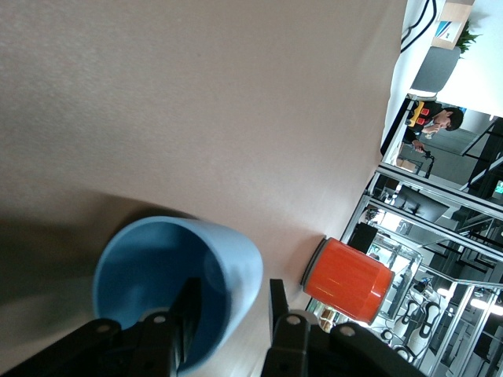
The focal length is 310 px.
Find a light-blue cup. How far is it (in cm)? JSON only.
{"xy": [145, 265], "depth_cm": 18.6}
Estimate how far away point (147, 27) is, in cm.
12.9
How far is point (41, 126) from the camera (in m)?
0.109
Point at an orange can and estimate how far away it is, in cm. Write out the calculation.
Position in the image: (343, 278)
Edges: (333, 307), (362, 253)
Apparent size = sqrt((362 - 333)^2 + (307 - 253)^2) = 61 px
True size: about 16.8 cm
Distance = focal length * true size / apparent size = 310 * 16.8 / 61 = 85.4 cm
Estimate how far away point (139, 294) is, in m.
0.182
